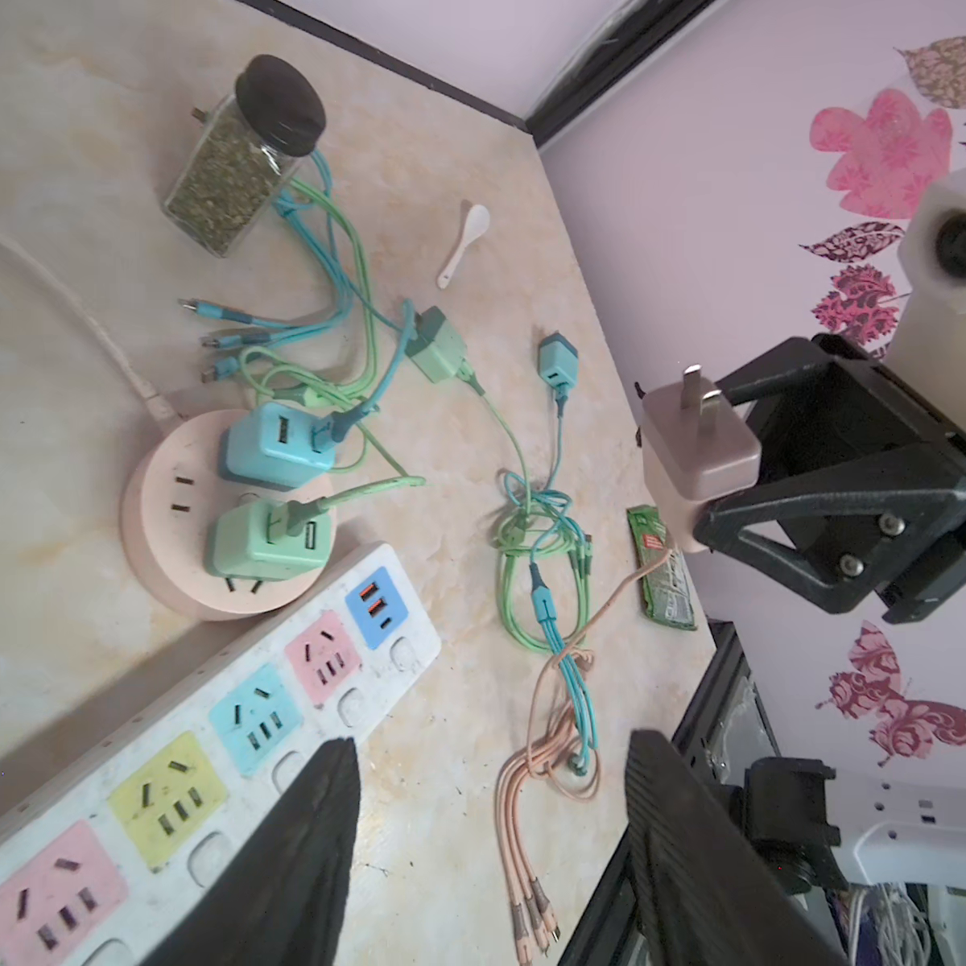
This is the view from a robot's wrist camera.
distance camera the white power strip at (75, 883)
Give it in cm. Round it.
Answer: 19 cm
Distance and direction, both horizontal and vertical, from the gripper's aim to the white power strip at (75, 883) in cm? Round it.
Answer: 15 cm left, then 13 cm down
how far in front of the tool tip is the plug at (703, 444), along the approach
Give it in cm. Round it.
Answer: 10 cm
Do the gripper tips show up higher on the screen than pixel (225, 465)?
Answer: No
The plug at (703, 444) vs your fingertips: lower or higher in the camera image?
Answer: Higher
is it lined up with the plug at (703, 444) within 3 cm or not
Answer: No
